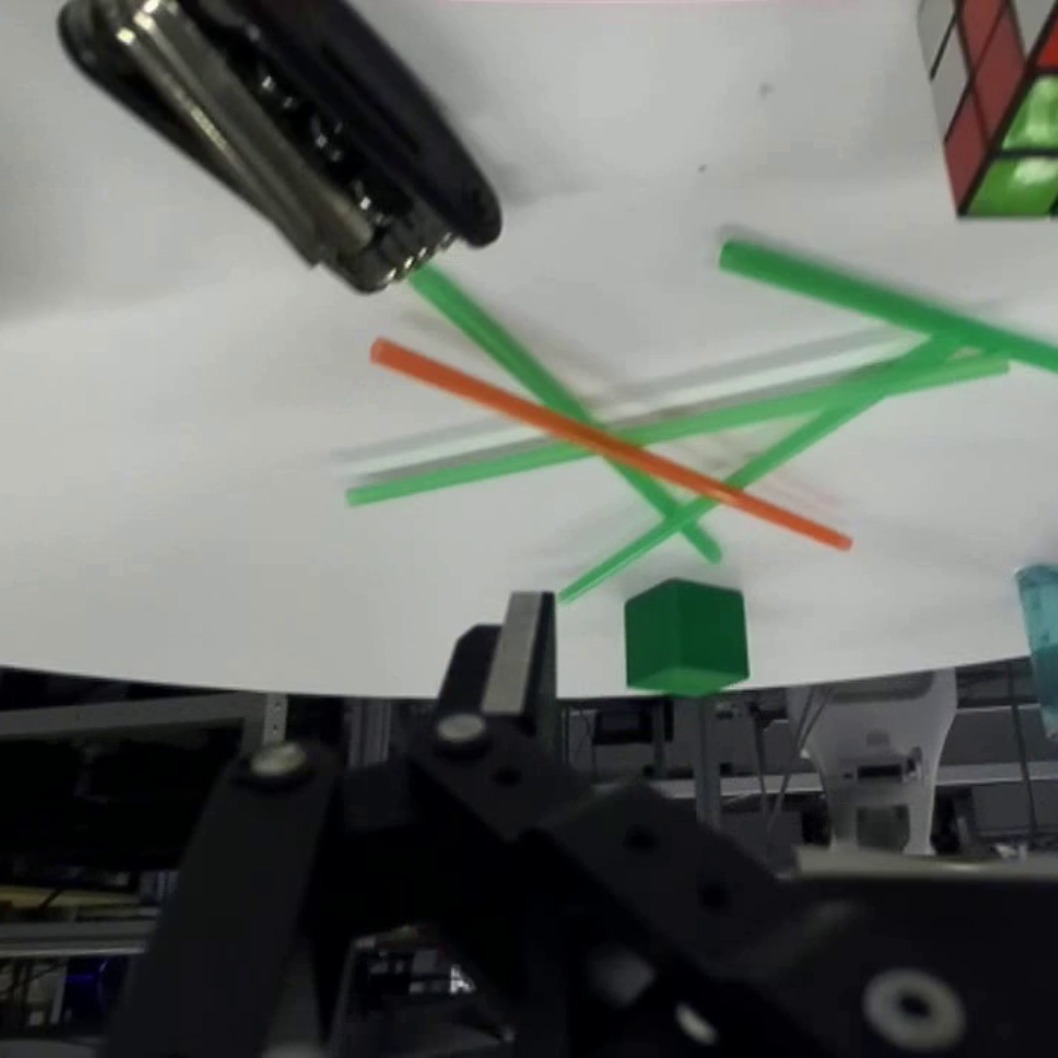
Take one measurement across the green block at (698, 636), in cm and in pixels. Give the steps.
Physical span ≈ 6.6 cm
Edges: (625, 639), (747, 635)
Span in the image = √((747 - 625)² + (639 - 635)²) = 122 px
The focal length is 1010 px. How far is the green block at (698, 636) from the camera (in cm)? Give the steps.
Distance = focal length × physical span / span in the image = 1010 × 6.6 / 122 = 54.6 cm
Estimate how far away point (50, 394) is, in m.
0.34
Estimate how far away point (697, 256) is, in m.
0.28
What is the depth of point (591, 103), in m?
0.23
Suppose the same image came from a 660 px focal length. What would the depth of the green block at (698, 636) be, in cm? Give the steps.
Distance = focal length × physical span / span in the image = 660 × 6.6 / 122 = 35.7 cm
